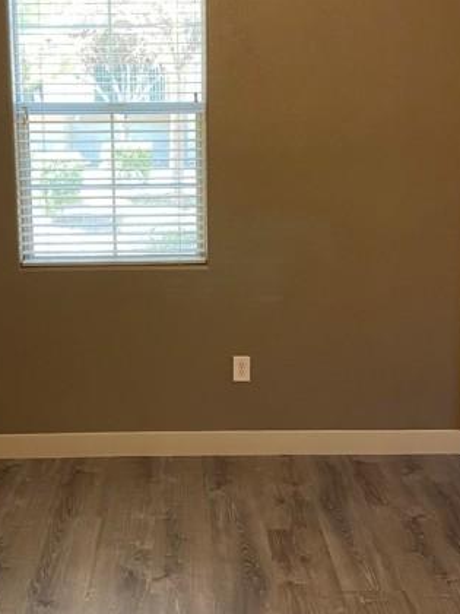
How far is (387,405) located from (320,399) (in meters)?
0.32

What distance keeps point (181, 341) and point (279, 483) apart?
76cm

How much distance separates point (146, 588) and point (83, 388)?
1140mm

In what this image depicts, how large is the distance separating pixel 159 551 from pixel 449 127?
85.2 inches

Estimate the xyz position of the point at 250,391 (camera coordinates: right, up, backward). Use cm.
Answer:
(9, -39, -354)

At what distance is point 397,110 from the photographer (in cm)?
327

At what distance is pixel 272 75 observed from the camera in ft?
10.5

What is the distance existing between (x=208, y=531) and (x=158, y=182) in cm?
150

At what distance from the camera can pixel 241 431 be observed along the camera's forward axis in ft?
11.7

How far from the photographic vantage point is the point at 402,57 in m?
3.22

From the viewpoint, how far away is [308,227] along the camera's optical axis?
3.37 m

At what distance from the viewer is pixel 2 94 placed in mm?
3166

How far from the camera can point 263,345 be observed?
349 cm

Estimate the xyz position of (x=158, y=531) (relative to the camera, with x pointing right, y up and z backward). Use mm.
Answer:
(-279, -852, -2922)

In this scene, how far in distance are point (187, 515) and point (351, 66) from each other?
2.03 metres

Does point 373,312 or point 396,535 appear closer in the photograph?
point 396,535

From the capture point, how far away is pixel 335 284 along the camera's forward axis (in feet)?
11.3

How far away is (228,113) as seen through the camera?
3.23m

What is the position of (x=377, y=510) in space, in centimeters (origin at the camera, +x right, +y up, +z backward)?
(59, -81, -311)

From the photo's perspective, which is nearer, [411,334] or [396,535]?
[396,535]

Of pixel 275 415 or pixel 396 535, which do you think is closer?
pixel 396 535
